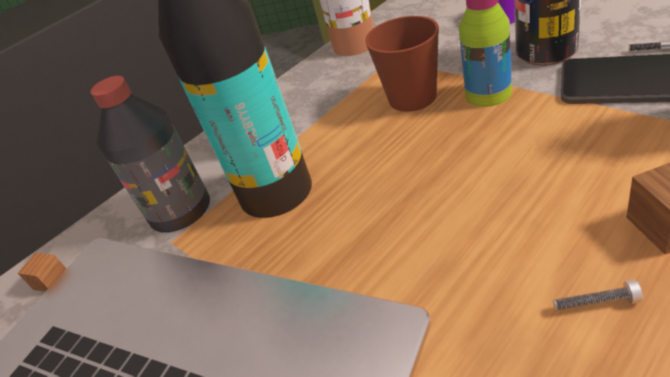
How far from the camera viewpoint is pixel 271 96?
469mm

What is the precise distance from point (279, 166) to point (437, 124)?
18.1 cm

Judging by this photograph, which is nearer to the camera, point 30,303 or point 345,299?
point 345,299

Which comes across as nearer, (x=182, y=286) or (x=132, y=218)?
(x=182, y=286)

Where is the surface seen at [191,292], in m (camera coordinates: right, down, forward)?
(-0.120, 0.087, 0.468)

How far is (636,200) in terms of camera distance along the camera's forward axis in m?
0.412

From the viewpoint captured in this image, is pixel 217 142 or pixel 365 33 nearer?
pixel 217 142

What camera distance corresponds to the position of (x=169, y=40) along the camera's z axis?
42.1 centimetres

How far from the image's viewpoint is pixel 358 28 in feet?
2.326

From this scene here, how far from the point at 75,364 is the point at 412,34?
17.84 inches

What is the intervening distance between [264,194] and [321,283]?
0.346ft

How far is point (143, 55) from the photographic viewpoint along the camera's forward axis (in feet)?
4.972

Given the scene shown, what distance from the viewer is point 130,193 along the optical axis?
0.528m

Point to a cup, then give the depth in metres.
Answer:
(408,66), 0.561 metres

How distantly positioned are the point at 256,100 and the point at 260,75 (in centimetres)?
2.0

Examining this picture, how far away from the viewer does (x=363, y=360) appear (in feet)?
1.254

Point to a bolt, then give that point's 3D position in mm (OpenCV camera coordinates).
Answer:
(626, 292), at (196, 70, 375)

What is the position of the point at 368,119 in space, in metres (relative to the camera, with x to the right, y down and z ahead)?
(0.037, -0.076, 0.616)

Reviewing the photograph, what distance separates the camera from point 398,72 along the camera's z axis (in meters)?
0.568

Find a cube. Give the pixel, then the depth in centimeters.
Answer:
(42,271), 51.6 centimeters
